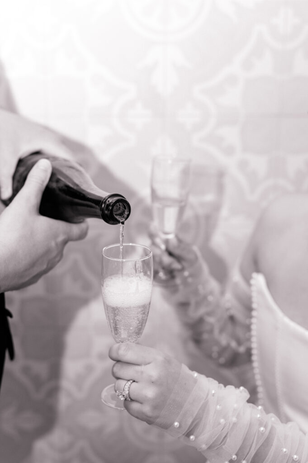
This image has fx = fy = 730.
I'd like the distance from the camera to the champagne flute near [126, 297].
A: 499mm
B: 848mm
Answer:
B: 848mm
Length of the champagne flute near [126, 297]?
A: 374mm
B: 195mm
Answer:
B: 195mm
Could a parallel gripper set to 30mm close around the champagne flute near [126, 297]?
A: No
B: Yes
Answer:
A: No
